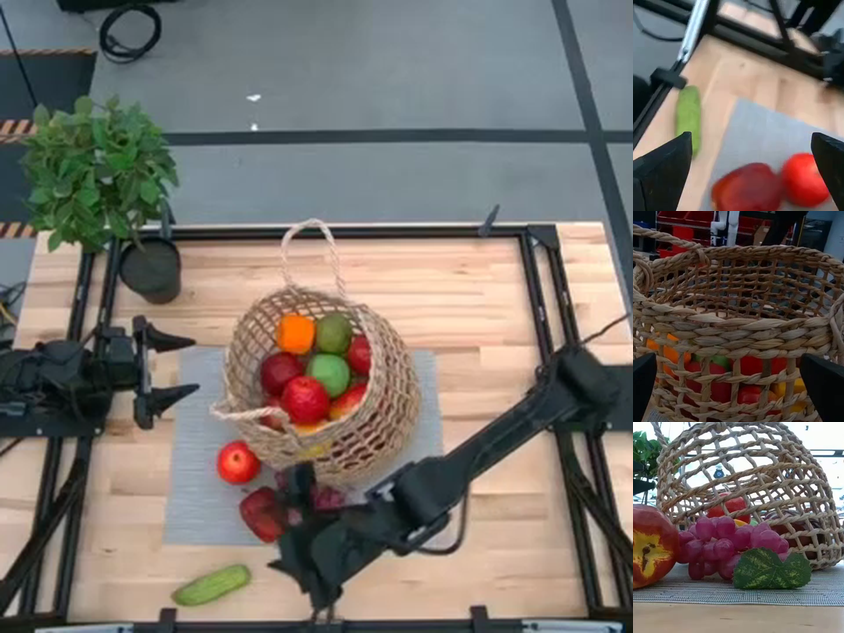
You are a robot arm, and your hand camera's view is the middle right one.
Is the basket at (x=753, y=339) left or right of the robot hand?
right

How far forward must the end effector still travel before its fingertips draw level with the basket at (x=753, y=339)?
4 cm

